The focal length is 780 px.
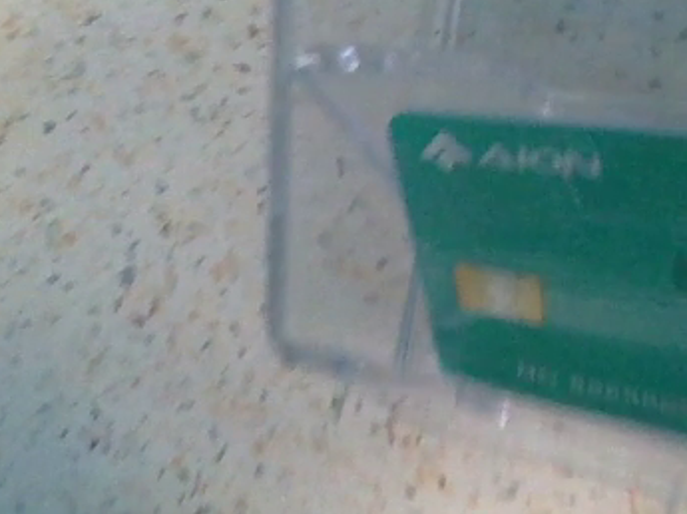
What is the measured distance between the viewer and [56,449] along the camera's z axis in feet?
0.57

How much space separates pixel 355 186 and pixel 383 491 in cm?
5.4

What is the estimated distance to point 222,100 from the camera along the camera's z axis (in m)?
0.15

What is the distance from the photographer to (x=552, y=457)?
0.12 metres

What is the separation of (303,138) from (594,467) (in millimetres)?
74

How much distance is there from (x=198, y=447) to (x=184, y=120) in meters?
0.07

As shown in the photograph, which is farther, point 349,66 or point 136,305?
point 136,305

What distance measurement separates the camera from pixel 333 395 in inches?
5.51

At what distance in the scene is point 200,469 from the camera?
6.09 inches

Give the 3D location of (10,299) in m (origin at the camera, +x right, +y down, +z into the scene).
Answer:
(-0.078, 0.010, 0.179)

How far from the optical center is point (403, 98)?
0.434 feet

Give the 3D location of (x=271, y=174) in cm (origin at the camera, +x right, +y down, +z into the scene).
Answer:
(-1.3, -1.5, 14.5)

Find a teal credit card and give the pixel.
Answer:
(654, 301)

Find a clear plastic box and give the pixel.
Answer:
[339, 180]

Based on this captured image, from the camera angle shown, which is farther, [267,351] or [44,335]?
[44,335]

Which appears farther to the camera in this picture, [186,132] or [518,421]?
[186,132]

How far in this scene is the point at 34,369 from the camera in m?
0.18

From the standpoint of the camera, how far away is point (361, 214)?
0.14 m

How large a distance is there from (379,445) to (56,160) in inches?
3.72
